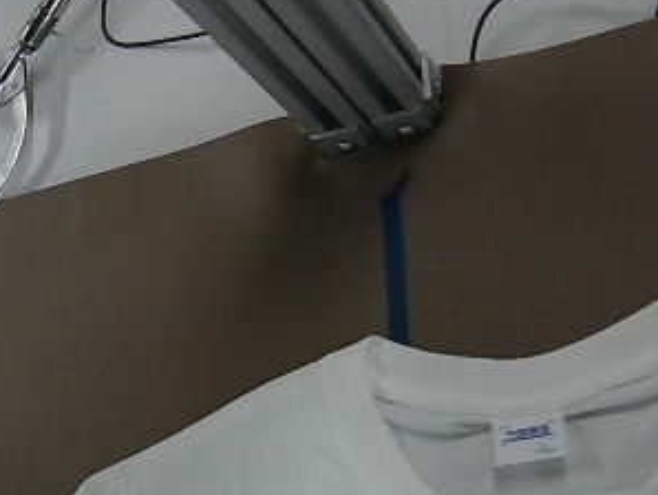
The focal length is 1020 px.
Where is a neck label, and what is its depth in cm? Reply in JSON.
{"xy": [531, 438], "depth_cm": 45.0}
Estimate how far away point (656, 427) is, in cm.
42.6
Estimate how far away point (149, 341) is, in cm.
57.5
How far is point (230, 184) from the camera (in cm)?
57.3
